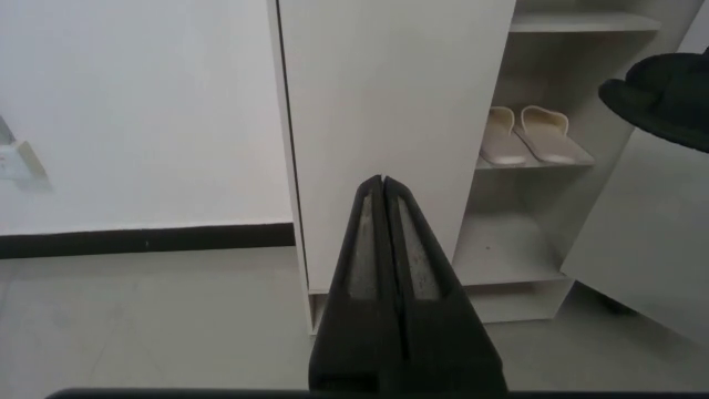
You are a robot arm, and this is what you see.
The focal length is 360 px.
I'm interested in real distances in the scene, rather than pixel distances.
The spot at x=234, y=336 and the spot at x=689, y=125 sit about 28 inches from each other.
Looking through the camera, the spot at x=234, y=336 is about 28 inches away.
Of the spot at x=591, y=103 and the spot at x=348, y=113, the one in front from the camera's view is the spot at x=348, y=113.
The spot at x=295, y=39 has a depth from the camera of 14 inches.
The extra depth of the spot at x=151, y=268 over the spot at x=643, y=96 is 22 inches.
From where the picture was taken, the spot at x=689, y=125 is about 10 inches away.
